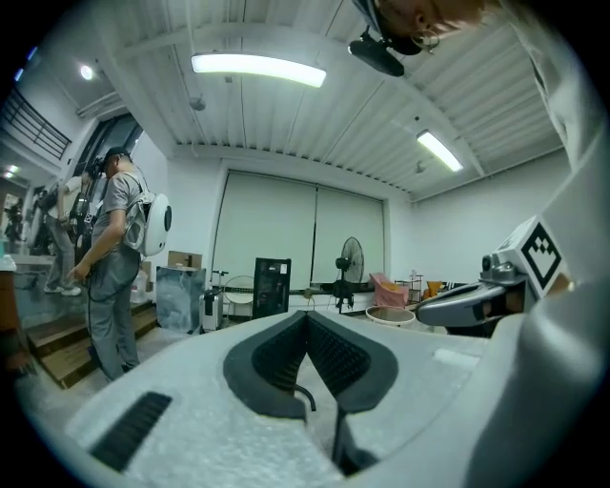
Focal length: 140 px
does the camera sit more than 0.9 m from the black box at pixel x=273, y=285
1. No
2. Yes
2.

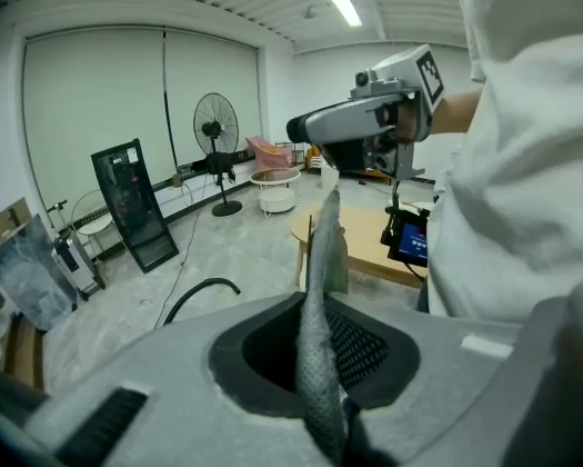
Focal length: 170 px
does the camera sit more than 4 m from the spot at pixel x=252, y=63
1. No
2. Yes
1.

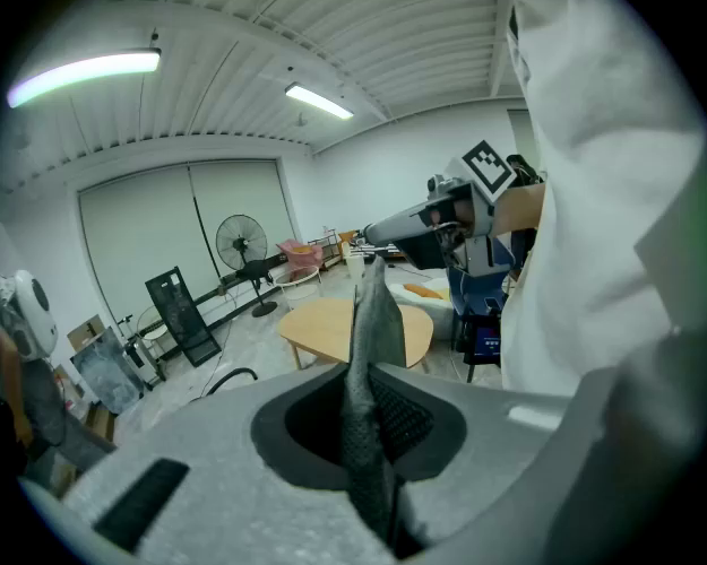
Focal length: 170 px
does the camera sit more than 0.84 m from the standing fan at pixel x=239, y=237
1. No
2. Yes
2.

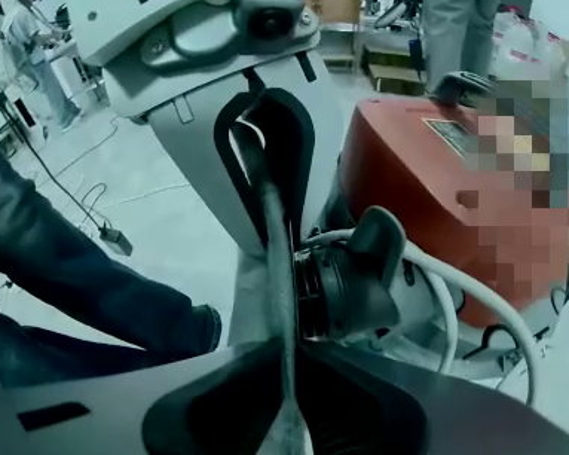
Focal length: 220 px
does the camera sit more than 0.1 m from the spot at pixel x=361, y=155
1. Yes
2. No
1.

